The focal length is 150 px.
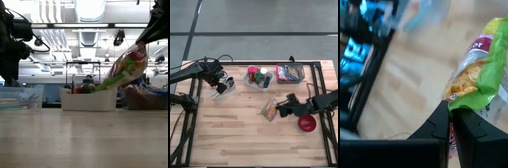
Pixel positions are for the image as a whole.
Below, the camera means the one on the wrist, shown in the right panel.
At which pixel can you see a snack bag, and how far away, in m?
(481, 70), 0.092 m

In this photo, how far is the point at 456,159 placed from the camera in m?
0.232

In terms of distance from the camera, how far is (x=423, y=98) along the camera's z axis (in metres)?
0.384

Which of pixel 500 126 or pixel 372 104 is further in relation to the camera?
pixel 372 104

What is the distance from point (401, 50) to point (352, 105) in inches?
13.59

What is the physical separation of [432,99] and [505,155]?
0.321 meters

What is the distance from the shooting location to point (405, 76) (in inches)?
18.58

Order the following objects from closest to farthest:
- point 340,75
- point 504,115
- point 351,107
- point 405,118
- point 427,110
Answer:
point 504,115
point 427,110
point 405,118
point 351,107
point 340,75

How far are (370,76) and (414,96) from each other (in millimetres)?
284

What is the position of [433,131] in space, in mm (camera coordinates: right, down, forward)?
(4, 20, 65)

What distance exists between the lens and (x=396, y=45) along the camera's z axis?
569mm

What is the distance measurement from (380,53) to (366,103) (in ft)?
0.693

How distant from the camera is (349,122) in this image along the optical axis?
0.642 meters

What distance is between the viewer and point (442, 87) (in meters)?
0.343

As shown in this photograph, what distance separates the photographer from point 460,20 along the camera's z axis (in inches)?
13.85

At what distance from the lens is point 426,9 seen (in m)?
0.457

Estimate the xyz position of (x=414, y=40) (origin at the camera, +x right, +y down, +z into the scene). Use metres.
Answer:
(-0.031, -0.137, 0.486)

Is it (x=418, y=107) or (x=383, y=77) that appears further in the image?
(x=383, y=77)
